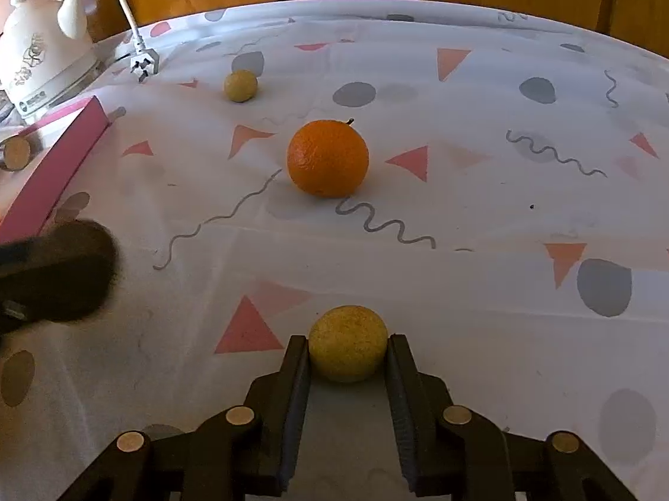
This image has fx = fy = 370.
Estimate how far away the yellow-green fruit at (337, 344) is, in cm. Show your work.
Actual span: about 2.5 cm
Edge pixels: (308, 344), (386, 344)
Span in the image = 386 - 308 = 78 px
Depth = focal length * actual span / span in the image = 370 * 2.5 / 78 = 11.9 cm
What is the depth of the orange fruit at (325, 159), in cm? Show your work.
Actual span: about 3.8 cm
Edge pixels: (287, 159), (368, 159)
Span in the image = 368 - 287 = 81 px
Depth = focal length * actual span / span in the image = 370 * 3.8 / 81 = 17.4 cm
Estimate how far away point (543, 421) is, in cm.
10.3
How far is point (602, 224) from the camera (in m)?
0.155
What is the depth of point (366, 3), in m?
0.338
